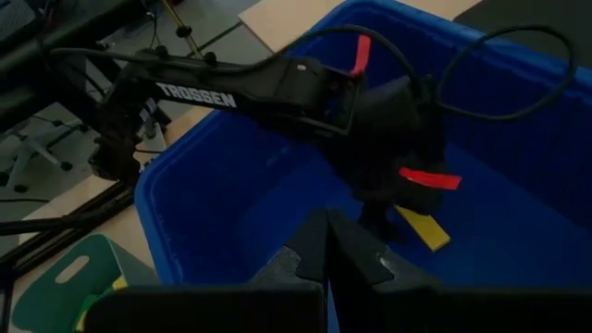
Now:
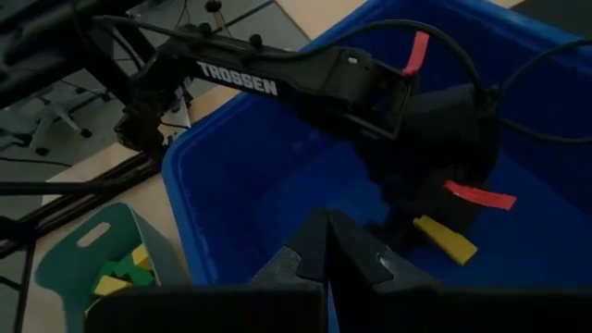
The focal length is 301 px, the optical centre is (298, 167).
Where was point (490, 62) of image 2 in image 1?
[438, 68]
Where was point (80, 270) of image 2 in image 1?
[60, 308]
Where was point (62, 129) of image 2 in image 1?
[41, 163]
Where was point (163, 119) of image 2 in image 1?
[138, 147]
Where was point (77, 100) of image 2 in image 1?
[53, 134]
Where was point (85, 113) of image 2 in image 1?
[64, 146]
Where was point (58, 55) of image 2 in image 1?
[28, 92]
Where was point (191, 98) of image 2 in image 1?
[167, 123]
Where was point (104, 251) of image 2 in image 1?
[84, 285]
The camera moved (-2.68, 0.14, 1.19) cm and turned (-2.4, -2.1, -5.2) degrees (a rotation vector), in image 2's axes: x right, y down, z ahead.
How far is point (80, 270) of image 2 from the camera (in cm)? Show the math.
Same point in image 1: (60, 308)
Lens distortion: small
With the camera's turn undone = (60, 308) rotated by (2.4, 2.1, 5.2) degrees = (71, 269)
Parallax in x = 71 - 80 = -9 px, too small to triangulate
Estimated depth ≈ 51.9 cm
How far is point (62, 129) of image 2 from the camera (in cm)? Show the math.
Same point in image 1: (41, 163)
Lens distortion: small
With the camera's turn undone = (41, 163) rotated by (2.4, 2.1, 5.2) degrees = (61, 129)
Parallax in x = 61 - 62 = -1 px, too small to triangulate
Estimated depth ≈ 226.0 cm
